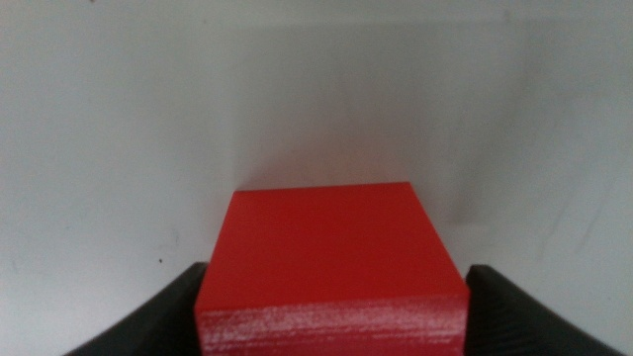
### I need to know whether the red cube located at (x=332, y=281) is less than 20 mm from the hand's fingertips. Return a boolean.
false

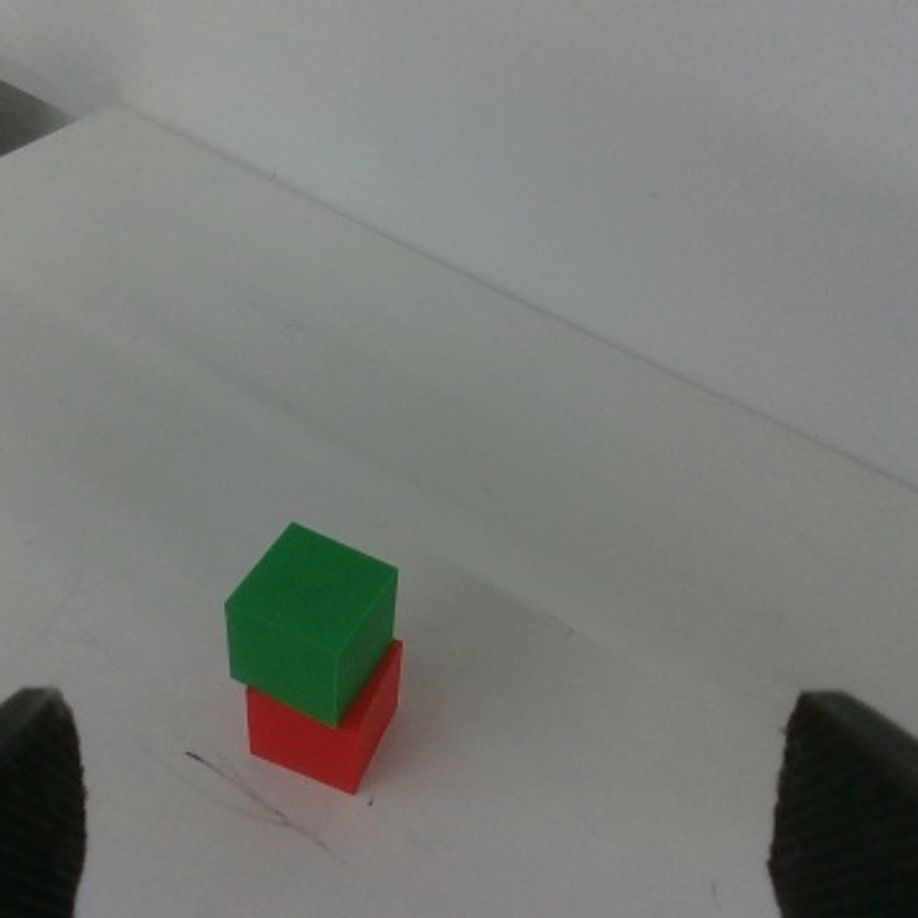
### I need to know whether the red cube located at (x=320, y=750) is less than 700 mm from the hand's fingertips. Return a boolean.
true

